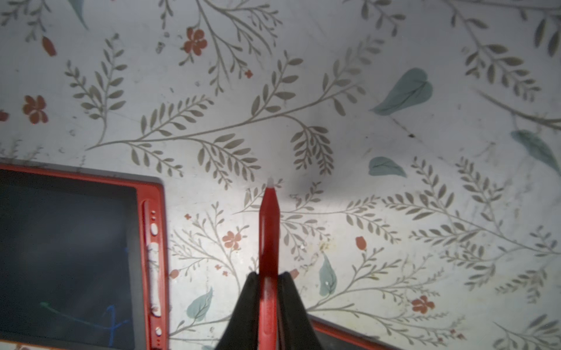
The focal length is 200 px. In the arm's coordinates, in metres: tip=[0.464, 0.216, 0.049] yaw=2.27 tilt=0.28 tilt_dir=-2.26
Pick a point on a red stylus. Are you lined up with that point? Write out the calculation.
Red stylus: pixel (268, 230)
Going straight down, the gripper lands at: (273, 283)
Offset right in the image ~ -0.002 m
Offset up in the image ~ 0.028 m
Image right, in the arm's axes = (cos(yaw), sin(yaw)) = (cos(2.27), sin(2.27)) = (-0.644, 0.765)
Image up, in the arm's axes = (-sin(yaw), cos(yaw)) = (-0.765, -0.644)
Move = offset right * image right + offset up * image up = -0.002 * (-0.644, 0.765) + 0.028 * (-0.765, -0.644) = (-0.020, -0.020) m
New position = tip + move = (0.464, 0.216) + (-0.020, -0.020) = (0.444, 0.196) m
Length of the move = sqrt((-0.020)**2 + (-0.020)**2) = 0.028 m
Lined up (within 0.02 m)? 0.028 >= 0.02, so no
